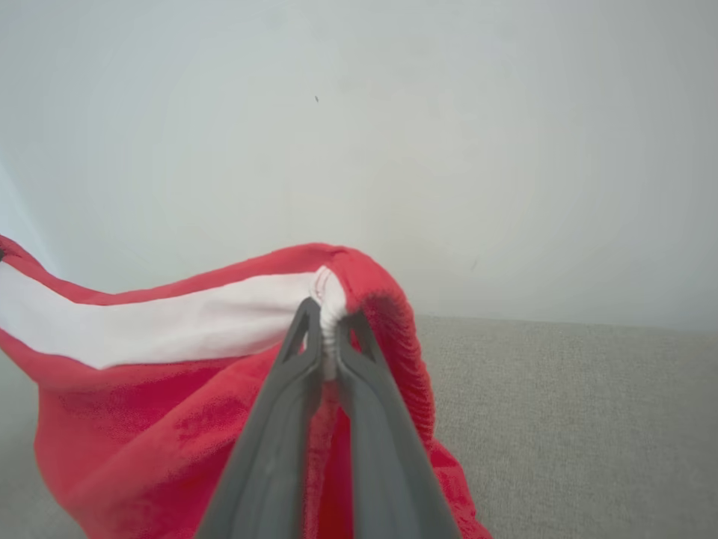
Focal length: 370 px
Q1. What distance separates the point at (285, 174) from the camera?
A1. Approx. 0.562 m

Q2. Is the distance from the camera to the point at (698, 160) smaller than the distance from the camera to the point at (327, 89)?
A2. Yes

Q3. What's the as-the-crow-flies distance from the point at (698, 160) to the point at (478, 358)?
A3. Approx. 0.295 m

Q4. what's the real distance the point at (525, 169) to the point at (327, 89)
A4. Approx. 0.267 m

Q5. Is the point at (525, 169) more in the foreground than the point at (336, 153)?
A5. Yes

Q6. How far away does the point at (478, 358) sit from the point where this was shot?
A6. Approx. 0.347 m

